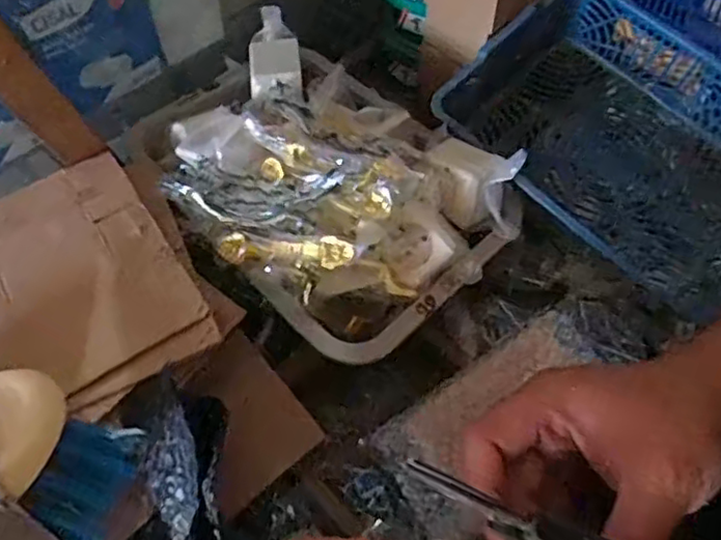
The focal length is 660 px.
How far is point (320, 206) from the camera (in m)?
0.534
